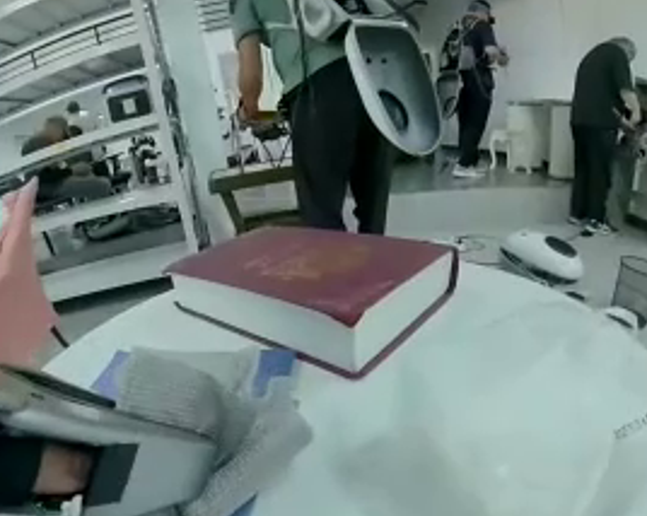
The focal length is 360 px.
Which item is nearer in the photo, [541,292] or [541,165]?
[541,292]

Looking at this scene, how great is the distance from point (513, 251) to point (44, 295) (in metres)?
2.12

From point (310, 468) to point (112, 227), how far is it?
294.8 centimetres

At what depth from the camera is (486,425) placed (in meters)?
0.13

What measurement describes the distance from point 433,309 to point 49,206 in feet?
9.70

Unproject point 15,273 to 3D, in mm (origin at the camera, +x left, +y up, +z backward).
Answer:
(1025, 16, -996)

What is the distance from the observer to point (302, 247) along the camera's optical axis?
342mm

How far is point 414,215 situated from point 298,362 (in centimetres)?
268.0

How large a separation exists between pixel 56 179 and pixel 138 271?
110.3 centimetres

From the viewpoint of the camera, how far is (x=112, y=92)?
1845mm

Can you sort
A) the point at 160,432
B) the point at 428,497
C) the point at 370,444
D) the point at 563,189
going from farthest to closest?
1. the point at 563,189
2. the point at 370,444
3. the point at 428,497
4. the point at 160,432

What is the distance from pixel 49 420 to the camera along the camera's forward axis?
57mm

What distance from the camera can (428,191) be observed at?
2.80 m

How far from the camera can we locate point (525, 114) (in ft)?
11.75

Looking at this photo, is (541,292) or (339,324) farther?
(541,292)

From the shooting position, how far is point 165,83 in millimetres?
2007

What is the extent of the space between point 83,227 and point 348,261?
303.0cm

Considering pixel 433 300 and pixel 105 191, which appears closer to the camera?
pixel 433 300

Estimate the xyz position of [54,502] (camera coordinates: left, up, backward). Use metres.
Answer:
(0.068, -0.059, -0.062)

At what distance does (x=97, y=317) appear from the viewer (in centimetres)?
188.3

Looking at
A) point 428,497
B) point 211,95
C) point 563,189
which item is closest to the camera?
point 428,497

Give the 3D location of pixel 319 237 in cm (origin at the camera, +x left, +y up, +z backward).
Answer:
(0.3, 2.0, -36.6)

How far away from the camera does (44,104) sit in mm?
2065
